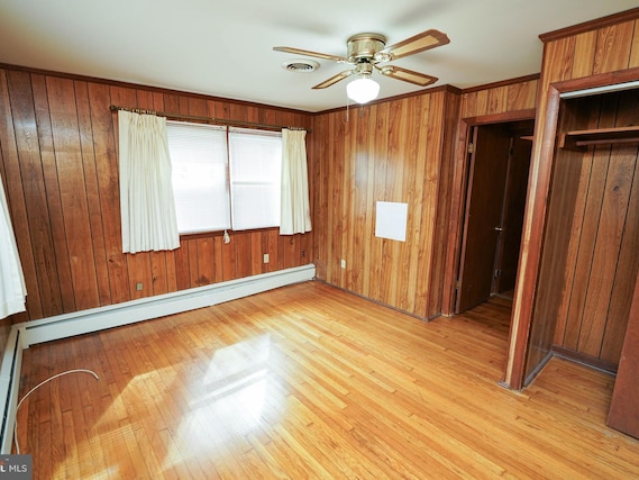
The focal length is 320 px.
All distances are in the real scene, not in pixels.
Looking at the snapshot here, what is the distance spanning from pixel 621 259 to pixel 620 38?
158cm

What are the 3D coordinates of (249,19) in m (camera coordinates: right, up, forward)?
(-0.40, 1.26, 1.81)

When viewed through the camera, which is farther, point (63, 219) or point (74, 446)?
point (63, 219)

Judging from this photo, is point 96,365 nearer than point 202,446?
No

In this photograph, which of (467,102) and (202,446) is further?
(467,102)

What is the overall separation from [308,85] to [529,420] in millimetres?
3184

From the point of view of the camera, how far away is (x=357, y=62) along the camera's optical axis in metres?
2.02

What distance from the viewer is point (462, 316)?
144 inches

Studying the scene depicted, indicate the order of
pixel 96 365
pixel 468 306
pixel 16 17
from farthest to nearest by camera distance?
1. pixel 468 306
2. pixel 96 365
3. pixel 16 17

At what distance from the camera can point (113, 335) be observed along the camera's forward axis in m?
3.06

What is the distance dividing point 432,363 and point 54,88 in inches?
157

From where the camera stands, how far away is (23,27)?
1.88 meters

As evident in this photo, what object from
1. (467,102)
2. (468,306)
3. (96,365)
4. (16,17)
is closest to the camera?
(16,17)

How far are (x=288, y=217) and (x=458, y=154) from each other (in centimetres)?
219

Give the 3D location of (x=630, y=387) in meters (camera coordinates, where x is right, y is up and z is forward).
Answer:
(1.83, -0.87, 1.91)

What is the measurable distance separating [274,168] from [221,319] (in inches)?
79.6

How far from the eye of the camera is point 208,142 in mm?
3575

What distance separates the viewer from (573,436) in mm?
1951

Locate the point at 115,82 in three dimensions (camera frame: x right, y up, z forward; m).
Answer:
(-1.91, 1.46, 2.93)

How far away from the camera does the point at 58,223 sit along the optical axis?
9.27ft

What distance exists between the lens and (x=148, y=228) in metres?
3.25

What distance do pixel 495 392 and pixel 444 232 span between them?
1638 millimetres

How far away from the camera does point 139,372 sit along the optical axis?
8.18ft
